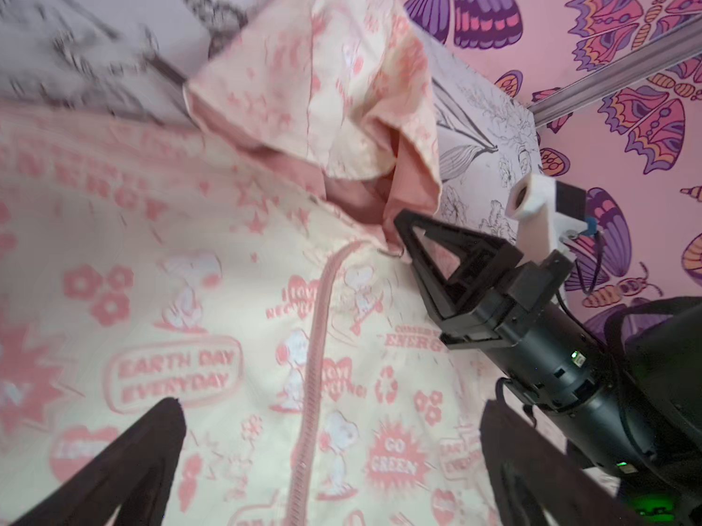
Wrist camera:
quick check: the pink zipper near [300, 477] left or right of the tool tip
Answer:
My answer: left.
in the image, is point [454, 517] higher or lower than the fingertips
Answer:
In the image, point [454, 517] appears lower than the fingertips.
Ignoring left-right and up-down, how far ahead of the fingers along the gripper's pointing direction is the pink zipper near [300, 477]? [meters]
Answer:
That'd be 0.061 m.
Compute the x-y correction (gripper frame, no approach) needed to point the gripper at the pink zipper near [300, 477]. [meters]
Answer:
The gripper should go 0.024 m left and 0.145 m down.
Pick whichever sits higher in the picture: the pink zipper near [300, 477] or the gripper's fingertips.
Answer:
The gripper's fingertips are higher in the picture.
